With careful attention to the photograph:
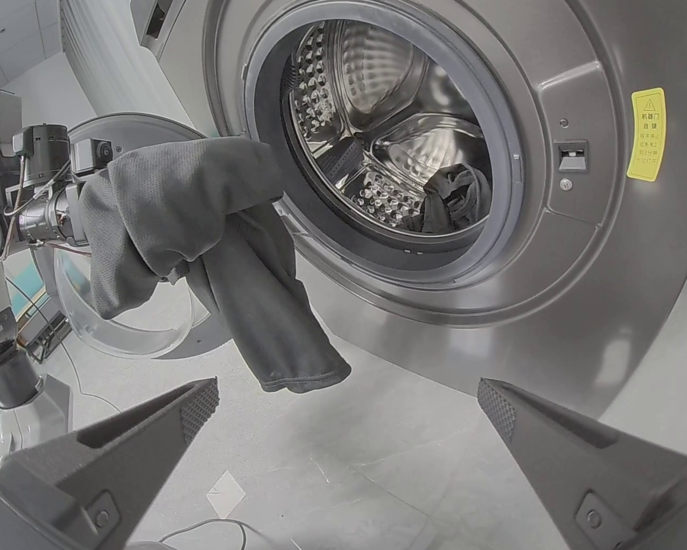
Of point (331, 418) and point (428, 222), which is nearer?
point (428, 222)

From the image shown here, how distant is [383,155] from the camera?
59.2 centimetres

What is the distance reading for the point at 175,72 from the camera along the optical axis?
0.307 metres

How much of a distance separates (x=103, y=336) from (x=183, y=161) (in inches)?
19.17

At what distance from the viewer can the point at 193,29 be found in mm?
221

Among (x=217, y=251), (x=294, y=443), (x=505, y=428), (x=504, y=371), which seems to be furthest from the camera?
(x=294, y=443)

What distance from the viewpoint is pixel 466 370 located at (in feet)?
1.355

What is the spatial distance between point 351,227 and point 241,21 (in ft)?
1.009

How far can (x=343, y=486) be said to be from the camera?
45.8cm

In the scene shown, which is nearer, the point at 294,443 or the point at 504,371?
the point at 504,371

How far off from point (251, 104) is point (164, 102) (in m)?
1.624

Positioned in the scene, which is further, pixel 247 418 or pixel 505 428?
pixel 247 418

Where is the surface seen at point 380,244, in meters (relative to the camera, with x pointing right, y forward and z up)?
(0.055, 0.403, 0.043)

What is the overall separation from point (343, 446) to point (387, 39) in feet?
2.507

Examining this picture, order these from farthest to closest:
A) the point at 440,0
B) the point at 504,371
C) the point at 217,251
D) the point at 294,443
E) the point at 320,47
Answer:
the point at 294,443 → the point at 320,47 → the point at 504,371 → the point at 217,251 → the point at 440,0

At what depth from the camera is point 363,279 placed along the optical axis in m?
0.416

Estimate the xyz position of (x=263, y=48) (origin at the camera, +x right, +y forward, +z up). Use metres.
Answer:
(-0.075, 0.202, 0.208)

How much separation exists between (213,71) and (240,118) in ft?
0.229

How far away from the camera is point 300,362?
0.268 meters

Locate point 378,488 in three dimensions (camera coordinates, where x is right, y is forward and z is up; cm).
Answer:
(6.1, 43.4, -38.0)

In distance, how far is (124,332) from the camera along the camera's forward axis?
44.4 cm

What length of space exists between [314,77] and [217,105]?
0.253 meters

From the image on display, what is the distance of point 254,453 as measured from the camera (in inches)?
22.46
